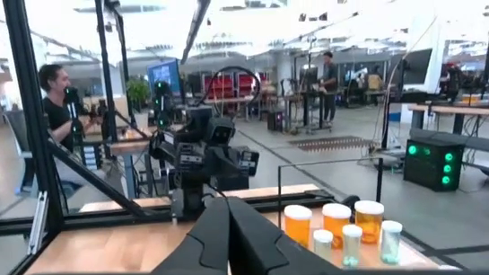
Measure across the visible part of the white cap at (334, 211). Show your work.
Physical span ≈ 5.1 cm
Edge pixels: (322, 211), (351, 211)
Span in pixels = 351 − 322 = 29 px
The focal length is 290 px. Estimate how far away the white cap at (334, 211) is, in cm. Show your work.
Distance = focal length × physical span / span in pixels = 290 × 5.1 / 29 = 51.0 cm
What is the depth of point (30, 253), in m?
0.645
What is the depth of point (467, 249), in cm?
199.0
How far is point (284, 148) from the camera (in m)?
4.274
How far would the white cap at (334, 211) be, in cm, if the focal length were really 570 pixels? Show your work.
Distance = focal length × physical span / span in pixels = 570 × 5.1 / 29 = 100.2 cm
